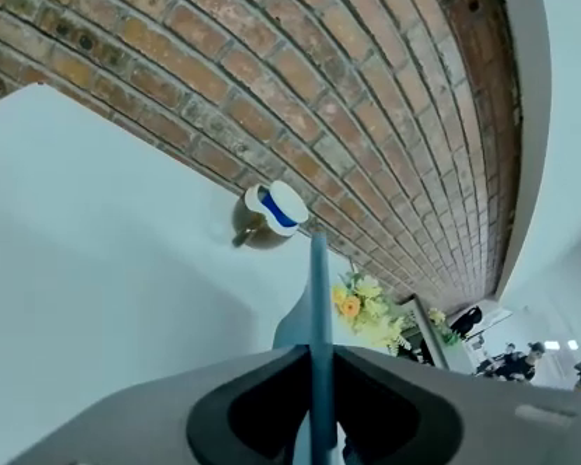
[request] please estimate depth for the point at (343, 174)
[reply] 0.511 meters.
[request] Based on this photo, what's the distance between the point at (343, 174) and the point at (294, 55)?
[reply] 0.288 meters.
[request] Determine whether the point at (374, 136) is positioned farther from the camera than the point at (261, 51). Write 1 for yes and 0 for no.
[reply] 1
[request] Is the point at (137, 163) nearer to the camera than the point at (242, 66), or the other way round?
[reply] The point at (137, 163).
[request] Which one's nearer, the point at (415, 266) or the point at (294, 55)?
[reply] The point at (294, 55).
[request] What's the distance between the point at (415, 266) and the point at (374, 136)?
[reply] 0.763 meters.
